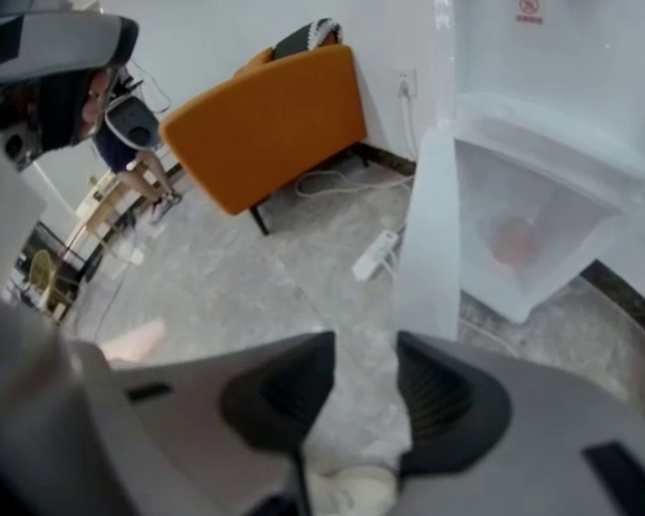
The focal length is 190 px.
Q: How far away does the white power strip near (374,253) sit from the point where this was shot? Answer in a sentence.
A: The distance from the camera to the white power strip near (374,253) is 55.5 cm.
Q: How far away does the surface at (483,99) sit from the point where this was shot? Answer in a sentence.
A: The distance from the camera to the surface at (483,99) is 12.2 cm.
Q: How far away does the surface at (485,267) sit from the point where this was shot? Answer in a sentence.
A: The distance from the camera to the surface at (485,267) is 38.2 cm.
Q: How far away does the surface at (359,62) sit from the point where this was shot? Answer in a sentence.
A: The distance from the camera to the surface at (359,62) is 48.2 cm.
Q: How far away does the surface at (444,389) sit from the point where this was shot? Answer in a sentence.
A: The distance from the camera to the surface at (444,389) is 5.7 cm.
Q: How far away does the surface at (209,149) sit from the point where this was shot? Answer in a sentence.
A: The distance from the camera to the surface at (209,149) is 50.5 cm.
